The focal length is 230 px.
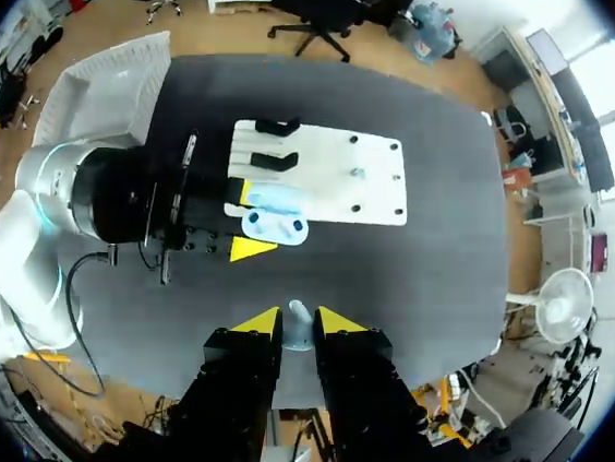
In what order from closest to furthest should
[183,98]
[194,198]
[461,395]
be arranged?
1. [194,198]
2. [183,98]
3. [461,395]

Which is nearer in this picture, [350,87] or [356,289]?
[356,289]

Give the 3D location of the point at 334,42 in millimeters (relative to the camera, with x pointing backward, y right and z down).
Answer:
(-1142, 179, -1246)

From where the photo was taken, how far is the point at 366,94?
1.286 feet

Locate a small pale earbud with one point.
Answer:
(296, 310)

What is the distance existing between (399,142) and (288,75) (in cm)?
24.6

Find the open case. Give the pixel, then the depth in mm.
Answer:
[277, 216], 169 mm

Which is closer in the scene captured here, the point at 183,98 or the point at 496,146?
the point at 183,98

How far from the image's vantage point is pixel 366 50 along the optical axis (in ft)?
4.24

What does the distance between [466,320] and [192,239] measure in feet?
1.74

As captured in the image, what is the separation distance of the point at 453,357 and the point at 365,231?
0.37 meters

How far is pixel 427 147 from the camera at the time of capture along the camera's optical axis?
1.328ft

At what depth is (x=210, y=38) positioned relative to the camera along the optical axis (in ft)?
3.59

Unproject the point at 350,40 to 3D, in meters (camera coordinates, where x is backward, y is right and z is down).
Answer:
(-1.276, 0.326, -1.423)

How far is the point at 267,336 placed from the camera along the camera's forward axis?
0.07 m

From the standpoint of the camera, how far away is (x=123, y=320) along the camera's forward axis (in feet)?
0.93

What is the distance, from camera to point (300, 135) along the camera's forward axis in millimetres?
353

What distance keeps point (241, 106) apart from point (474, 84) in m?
2.52

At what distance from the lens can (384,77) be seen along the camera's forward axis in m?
0.41
